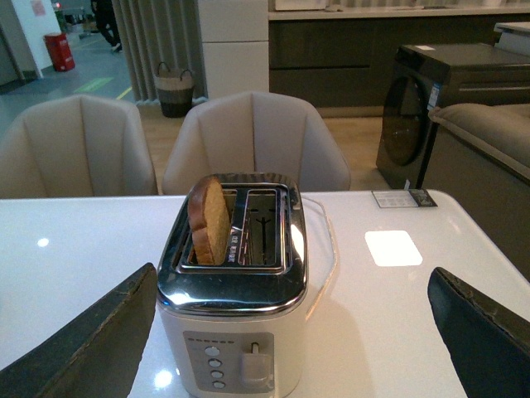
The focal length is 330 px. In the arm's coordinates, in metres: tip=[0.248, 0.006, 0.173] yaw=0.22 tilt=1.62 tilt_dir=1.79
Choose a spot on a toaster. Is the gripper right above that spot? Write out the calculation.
Toaster: at (231, 307)
Going straight down, the gripper lands: below the image
Error right in the image ≈ -0.041 m
Error up in the image ≈ 0.135 m
Image right, in the arm's axes = (cos(yaw), sin(yaw)) = (cos(0.22), sin(0.22)) = (0.976, 0.218)
Image up, in the arm's axes = (-sin(yaw), cos(yaw)) = (-0.218, 0.976)
Move = error right × image right + error up × image up = -0.041 × (0.976, 0.218) + 0.135 × (-0.218, 0.976) = (-0.069, 0.123) m
Target = tip + move = (0.248, 0.006) + (-0.069, 0.123) = (0.179, 0.129) m
Length of the move = √((-0.069)² + 0.123²) = 0.141 m
Lined up (within 0.02 m)? 0.141 ≥ 0.02, so no
